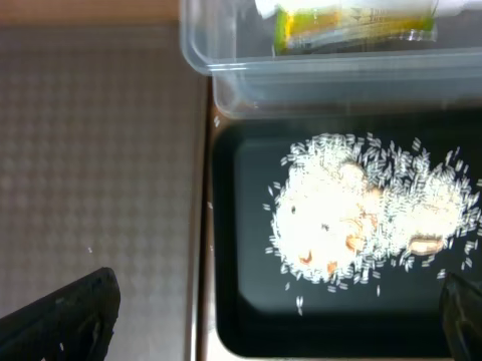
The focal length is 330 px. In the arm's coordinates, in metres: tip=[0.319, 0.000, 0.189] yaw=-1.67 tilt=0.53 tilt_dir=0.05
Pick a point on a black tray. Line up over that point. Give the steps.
Black tray: pixel (354, 324)
Spot straight below the gripper: (295, 239)
Error right in the image ≈ 0.051 m
Error up in the image ≈ -0.072 m
Image right, in the arm's axes = (cos(yaw), sin(yaw)) = (cos(-1.67), sin(-1.67)) = (-0.099, -0.995)
Image up, in the arm's axes = (-sin(yaw), cos(yaw)) = (0.995, -0.099)
Move = error right × image right + error up × image up = 0.051 × (-0.099, -0.995) + (-0.072) × (0.995, -0.099) = (-0.077, -0.044) m
Goal = tip + move = (0.319, 0.000) + (-0.077, -0.044) = (0.242, -0.044) m
Length of the move = √((-0.077)² + (-0.044)²) = 0.089 m
Lined up before moving (within 0.02 m)? 0.089 ≥ 0.02, so no
